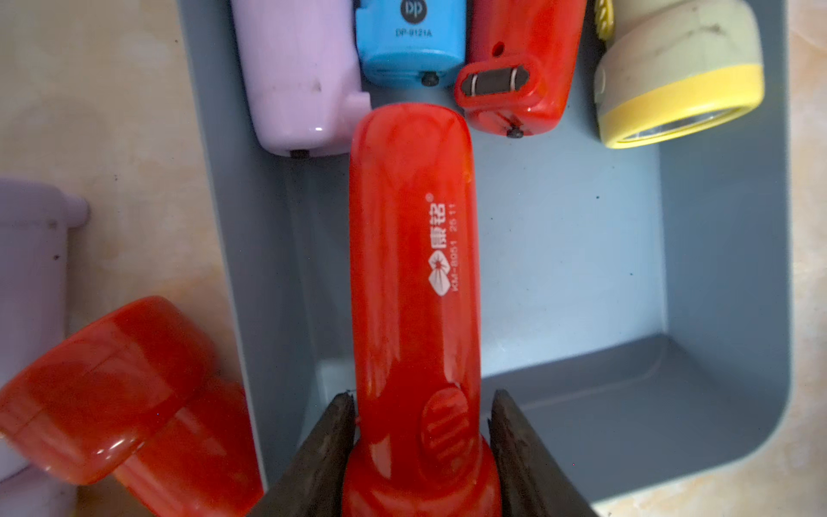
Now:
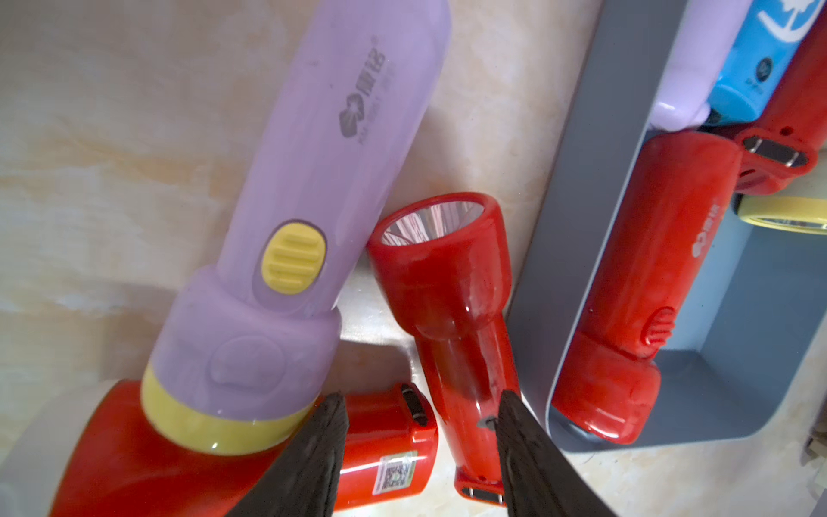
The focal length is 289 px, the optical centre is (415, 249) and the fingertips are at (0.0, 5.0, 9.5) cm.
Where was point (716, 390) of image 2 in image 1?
[701, 384]
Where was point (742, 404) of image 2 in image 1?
[742, 400]
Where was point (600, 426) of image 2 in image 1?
out of view
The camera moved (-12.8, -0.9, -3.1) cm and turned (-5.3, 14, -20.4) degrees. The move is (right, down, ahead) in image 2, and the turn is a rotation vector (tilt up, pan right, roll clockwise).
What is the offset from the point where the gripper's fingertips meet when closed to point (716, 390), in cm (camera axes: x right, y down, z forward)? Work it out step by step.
In image 1: (701, 384)
Lens distortion: small
Corrected for the turn = (701, 384) rotated by (5.3, -14, 20.4) degrees = (535, 397)
Parallax in x = 535 - 716 = -181 px
Pixels from centre = 535 - 415 = 120 px
Depth = (focal length × move right - pixels from centre × move ahead) / parallax = (289 × (-12.8) - 120 × (-3.1)) / (-181) = (-3699.2 - (-372)) / (-181) = -3327.2 / (-181) = 18.4 cm
Right of the camera ≈ 19.2 cm
Down from the camera ≈ 8.4 cm
Offset = (right, down, depth) - fingertips = (19.2, 8.4, 18.4) - (0.0, 5.0, 9.5) = (19.2, 3.4, 8.9) cm
Would closing now pinch that exact spot? no
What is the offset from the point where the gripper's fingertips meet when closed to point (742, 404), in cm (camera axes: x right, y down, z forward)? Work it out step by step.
In image 1: (742, 400)
Lens distortion: small
Corrected for the turn = (742, 400) rotated by (5.3, -14, 20.4) degrees = (556, 415)
Parallax in x = 556 - 742 = -186 px
Pixels from centre = 556 - 415 = 141 px
Depth = (focal length × move right - pixels from centre × move ahead) / parallax = (289 × (-12.8) - 141 × (-3.1)) / (-186) = (-3699.2 - (-437.1)) / (-186) = -3262.1 / (-186) = 17.5 cm
Right of the camera ≈ 19.9 cm
Down from the camera ≈ 8.8 cm
Offset = (right, down, depth) - fingertips = (19.9, 8.8, 17.5) - (0.0, 5.0, 9.5) = (19.9, 3.8, 8.0) cm
Would closing now pinch that exact spot? no
